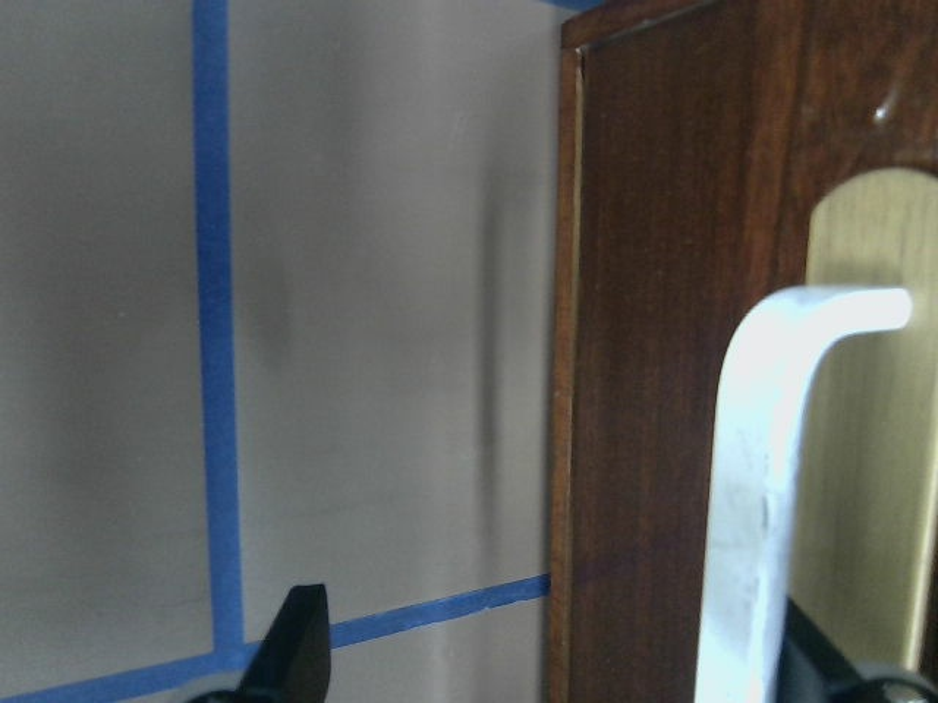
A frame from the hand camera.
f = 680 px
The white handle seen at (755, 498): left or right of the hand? right
